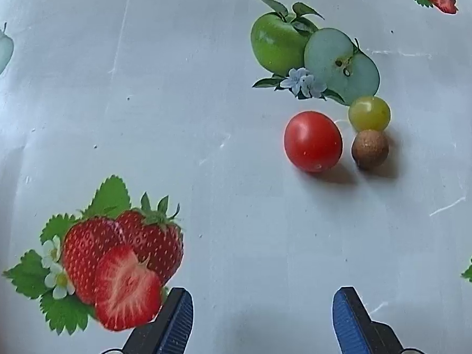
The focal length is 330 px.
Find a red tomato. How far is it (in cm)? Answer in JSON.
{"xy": [311, 136], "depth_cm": 15.5}
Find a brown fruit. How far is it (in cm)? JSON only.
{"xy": [370, 148], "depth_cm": 16.5}
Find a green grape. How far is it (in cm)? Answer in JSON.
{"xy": [367, 112], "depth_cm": 17.1}
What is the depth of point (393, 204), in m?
0.176
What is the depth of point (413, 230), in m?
0.172
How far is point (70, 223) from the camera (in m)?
0.141
